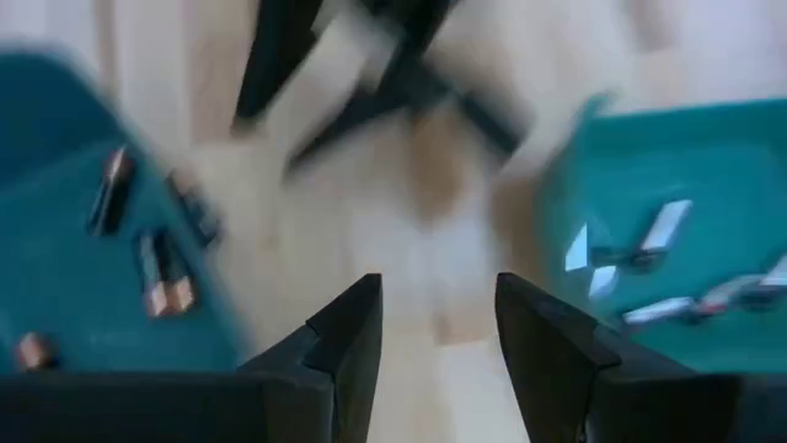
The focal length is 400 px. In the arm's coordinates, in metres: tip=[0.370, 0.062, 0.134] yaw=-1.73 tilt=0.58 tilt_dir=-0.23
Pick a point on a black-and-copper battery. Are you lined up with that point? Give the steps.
Black-and-copper battery: pixel (105, 219)
Spot straight below the gripper: (407, 303)
Offset right in the picture ≈ -0.185 m
Offset up in the picture ≈ 0.049 m
Picture right, in the arm's axes = (cos(yaw), sin(yaw)) = (cos(-1.73), sin(-1.73)) = (-0.159, -0.987)
Picture up, in the arm's axes = (-sin(yaw), cos(yaw)) = (0.987, -0.159)
Move = offset right × picture right + offset up × picture up = -0.185 × (-0.159, -0.987) + 0.049 × (0.987, -0.159) = (0.078, 0.175) m
Target = tip + move = (0.370, 0.062) + (0.078, 0.175) = (0.448, 0.237) m
Length of the move = √(0.078² + 0.175²) = 0.192 m
Lined up (within 0.02 m)? 0.192 ≥ 0.02, so no
